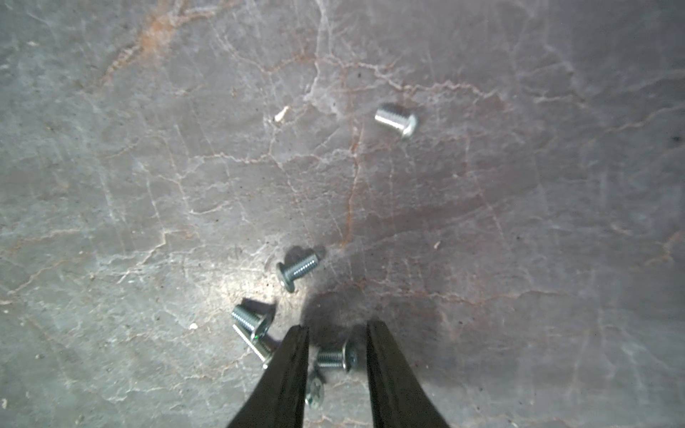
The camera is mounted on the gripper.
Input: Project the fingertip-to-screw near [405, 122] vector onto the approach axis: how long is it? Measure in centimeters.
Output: 2.0
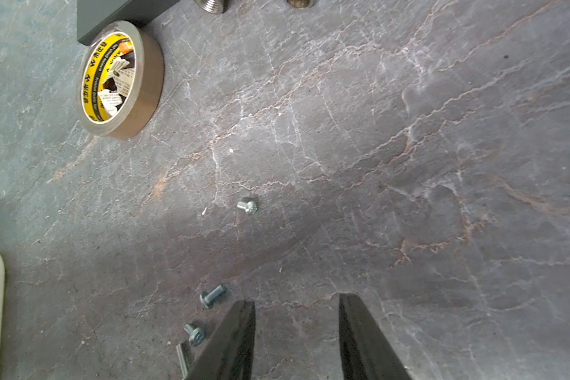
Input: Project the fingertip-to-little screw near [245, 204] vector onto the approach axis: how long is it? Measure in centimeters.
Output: 8.9
